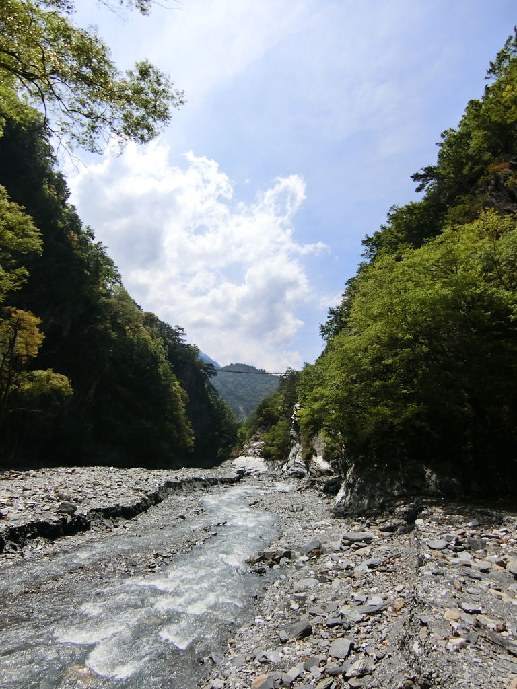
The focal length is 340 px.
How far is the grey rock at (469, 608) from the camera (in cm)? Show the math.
Edge pixels: (459, 606), (482, 610)
True size: about 32.5 cm
Size in the image = sqrt((482 - 459)^2 + (610 - 606)^2) = 23 px
Distance from the camera = focal length * true size / size in the image = 340 * 32.5 / 23 = 480.4 cm
